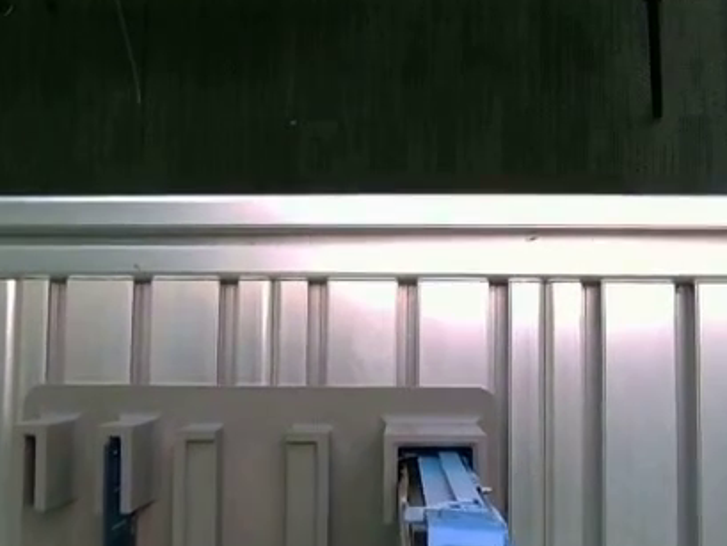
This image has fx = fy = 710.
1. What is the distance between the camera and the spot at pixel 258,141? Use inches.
~44.1 in
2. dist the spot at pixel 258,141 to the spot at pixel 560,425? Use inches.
~35.6 in
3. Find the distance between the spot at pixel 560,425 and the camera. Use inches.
~11.6 in
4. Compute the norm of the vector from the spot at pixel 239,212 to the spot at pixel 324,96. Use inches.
~33.6 in
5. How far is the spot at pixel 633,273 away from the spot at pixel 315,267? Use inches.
~5.4 in
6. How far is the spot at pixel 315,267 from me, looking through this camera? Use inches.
~12.1 in
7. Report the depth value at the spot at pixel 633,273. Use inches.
~11.8 in
